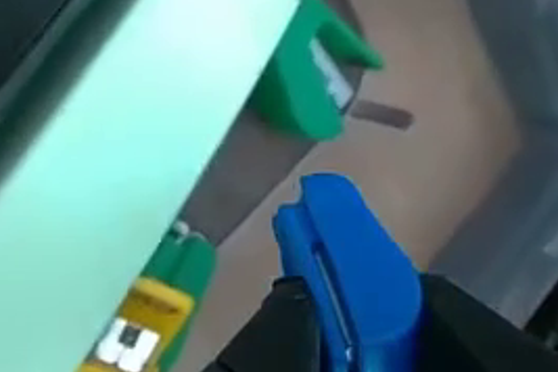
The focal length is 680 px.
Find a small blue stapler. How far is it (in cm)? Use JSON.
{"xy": [352, 266], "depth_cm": 9.8}
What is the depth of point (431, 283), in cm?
10.2
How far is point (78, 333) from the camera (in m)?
0.105
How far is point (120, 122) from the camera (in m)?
0.107
